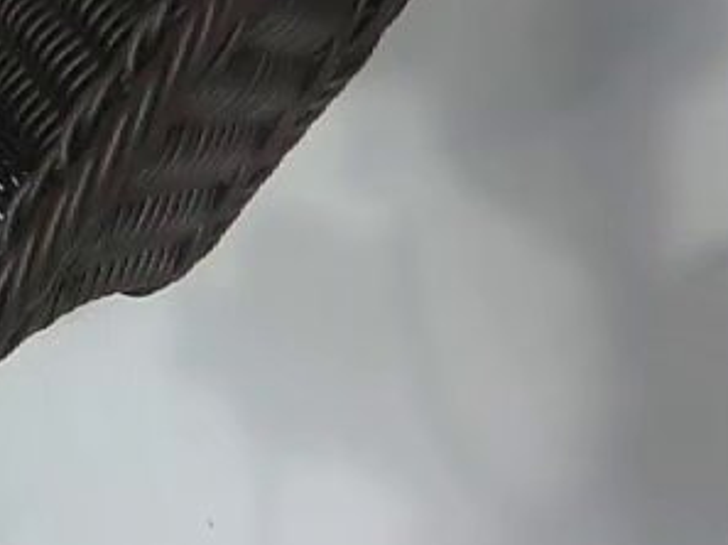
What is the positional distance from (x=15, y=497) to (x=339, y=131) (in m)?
0.154

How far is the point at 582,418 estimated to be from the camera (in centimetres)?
28.6

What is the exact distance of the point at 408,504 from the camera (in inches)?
11.85

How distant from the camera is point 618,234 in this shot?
0.290m

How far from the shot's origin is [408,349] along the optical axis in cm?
31.1

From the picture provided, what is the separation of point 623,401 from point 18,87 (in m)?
0.205

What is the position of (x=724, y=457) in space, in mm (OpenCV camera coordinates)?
(77, 40, 269)

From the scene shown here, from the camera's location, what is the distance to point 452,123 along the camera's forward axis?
31.6 cm

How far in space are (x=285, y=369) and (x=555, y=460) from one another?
0.079 meters

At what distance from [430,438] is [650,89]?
96 mm

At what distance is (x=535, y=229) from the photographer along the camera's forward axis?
11.81 inches

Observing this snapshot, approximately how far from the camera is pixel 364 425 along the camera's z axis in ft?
1.026

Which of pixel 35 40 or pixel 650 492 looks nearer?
pixel 650 492

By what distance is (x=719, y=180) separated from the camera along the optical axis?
28.1cm

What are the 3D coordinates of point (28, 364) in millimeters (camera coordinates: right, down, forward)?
(-102, 28, 379)

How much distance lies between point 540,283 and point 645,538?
64 millimetres

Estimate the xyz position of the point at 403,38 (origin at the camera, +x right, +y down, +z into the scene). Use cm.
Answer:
(1.0, -6.0, 32.7)

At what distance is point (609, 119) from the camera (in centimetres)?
29.6

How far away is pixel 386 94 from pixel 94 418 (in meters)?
0.127
